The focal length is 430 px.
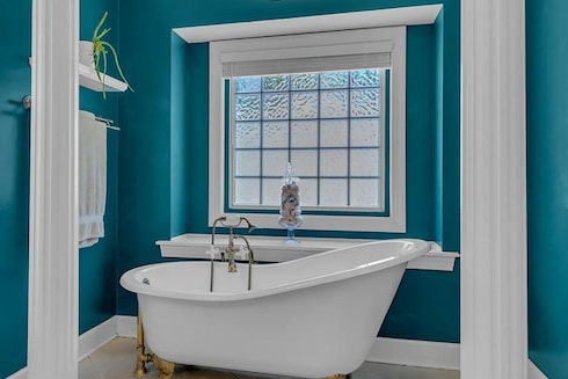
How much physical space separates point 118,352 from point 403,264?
1.86 m

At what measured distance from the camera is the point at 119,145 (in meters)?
3.03

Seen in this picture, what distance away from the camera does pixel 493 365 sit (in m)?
1.44

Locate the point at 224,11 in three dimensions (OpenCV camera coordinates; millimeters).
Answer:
(-399, -1183, 2844)

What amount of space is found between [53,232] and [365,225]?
6.40 feet

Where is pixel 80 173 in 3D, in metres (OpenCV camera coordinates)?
(-1.16, -0.09, 2.39)

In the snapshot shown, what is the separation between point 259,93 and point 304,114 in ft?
1.24

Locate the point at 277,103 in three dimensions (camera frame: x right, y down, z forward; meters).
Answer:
(-0.05, -0.63, 3.19)

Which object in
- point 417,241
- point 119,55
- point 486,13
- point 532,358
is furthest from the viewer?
point 119,55

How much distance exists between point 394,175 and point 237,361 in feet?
5.14

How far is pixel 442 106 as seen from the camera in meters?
2.61

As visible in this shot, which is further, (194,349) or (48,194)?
(194,349)

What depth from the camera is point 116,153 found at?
301 centimetres

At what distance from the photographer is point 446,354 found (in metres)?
2.62

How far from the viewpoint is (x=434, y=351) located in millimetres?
2637

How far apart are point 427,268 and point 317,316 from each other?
0.98 metres

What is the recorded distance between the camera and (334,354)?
77.7 inches

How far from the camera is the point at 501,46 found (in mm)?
1421

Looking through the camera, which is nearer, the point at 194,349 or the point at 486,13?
the point at 486,13

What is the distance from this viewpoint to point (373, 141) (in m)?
3.03

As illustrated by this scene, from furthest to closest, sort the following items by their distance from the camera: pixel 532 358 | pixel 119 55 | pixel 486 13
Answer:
pixel 119 55, pixel 532 358, pixel 486 13

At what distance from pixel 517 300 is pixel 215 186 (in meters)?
2.18
